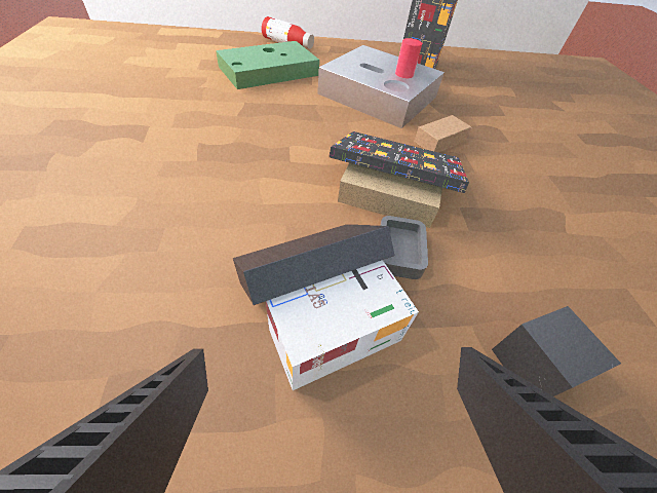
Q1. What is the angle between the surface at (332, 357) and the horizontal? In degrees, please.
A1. around 90°

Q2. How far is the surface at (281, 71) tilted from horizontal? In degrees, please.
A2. around 89°

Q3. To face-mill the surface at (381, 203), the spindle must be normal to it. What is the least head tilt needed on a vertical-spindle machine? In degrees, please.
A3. around 90°

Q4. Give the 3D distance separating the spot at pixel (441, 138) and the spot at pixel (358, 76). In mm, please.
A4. around 199 mm

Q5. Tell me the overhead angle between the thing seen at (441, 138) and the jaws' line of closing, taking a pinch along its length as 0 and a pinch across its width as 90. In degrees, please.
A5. around 35°

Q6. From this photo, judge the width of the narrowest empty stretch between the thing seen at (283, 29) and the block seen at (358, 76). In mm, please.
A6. around 135 mm

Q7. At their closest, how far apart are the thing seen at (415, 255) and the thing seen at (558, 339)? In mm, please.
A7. around 101 mm

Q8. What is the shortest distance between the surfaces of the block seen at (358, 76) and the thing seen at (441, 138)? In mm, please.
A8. around 42 mm

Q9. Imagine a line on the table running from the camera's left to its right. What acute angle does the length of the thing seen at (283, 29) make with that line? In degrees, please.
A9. around 32°

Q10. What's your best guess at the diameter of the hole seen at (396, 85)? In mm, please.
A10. around 46 mm

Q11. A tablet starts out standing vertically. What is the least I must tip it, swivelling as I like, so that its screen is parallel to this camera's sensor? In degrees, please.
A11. around 50°

